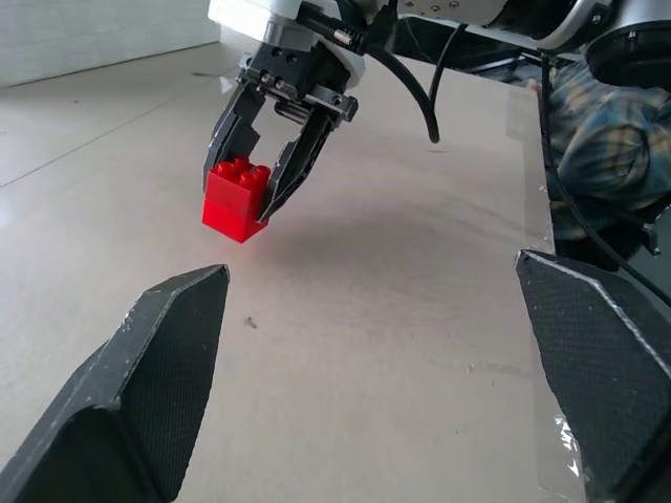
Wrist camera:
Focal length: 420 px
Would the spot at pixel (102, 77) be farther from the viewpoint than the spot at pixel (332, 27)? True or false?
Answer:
True
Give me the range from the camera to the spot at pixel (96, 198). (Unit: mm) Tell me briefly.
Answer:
297 mm, roughly.
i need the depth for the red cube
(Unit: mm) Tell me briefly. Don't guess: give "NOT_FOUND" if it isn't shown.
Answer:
The red cube sits about 248 mm away.
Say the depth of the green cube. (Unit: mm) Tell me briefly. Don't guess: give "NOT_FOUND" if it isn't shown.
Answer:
NOT_FOUND
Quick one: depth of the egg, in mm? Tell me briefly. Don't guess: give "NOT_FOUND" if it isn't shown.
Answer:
NOT_FOUND
